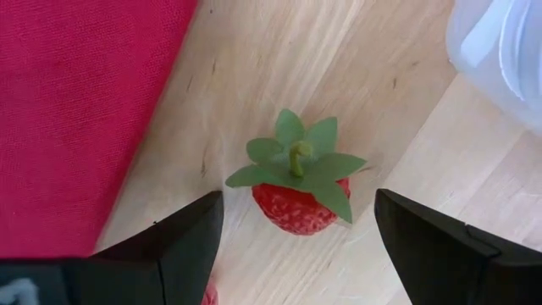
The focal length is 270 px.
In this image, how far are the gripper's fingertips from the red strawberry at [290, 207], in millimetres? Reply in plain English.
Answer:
The Euclidean distance from the gripper fingertips to the red strawberry at [290, 207] is 29mm.
